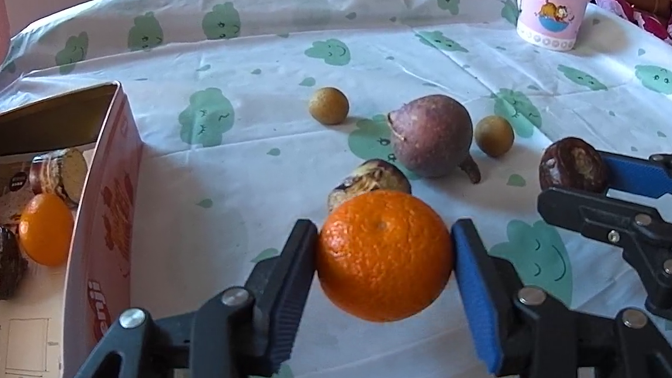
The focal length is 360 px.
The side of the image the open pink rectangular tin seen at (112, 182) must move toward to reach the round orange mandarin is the right.
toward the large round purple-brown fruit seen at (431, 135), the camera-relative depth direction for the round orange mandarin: farther
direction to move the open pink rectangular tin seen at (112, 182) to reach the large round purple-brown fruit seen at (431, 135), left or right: right
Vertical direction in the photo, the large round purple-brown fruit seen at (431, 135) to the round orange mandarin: down.
